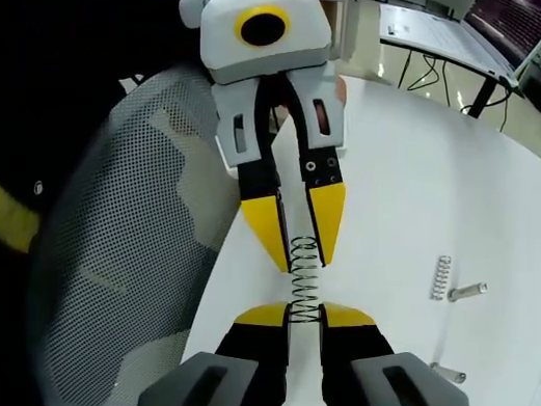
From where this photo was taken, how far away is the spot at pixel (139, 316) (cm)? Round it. approximately 18 centimetres
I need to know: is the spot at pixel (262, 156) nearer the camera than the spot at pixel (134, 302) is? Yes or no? yes
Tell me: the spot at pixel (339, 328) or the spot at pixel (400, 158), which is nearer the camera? the spot at pixel (339, 328)
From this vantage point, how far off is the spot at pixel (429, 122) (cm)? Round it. approximately 30 centimetres
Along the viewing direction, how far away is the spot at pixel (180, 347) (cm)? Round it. approximately 22 centimetres
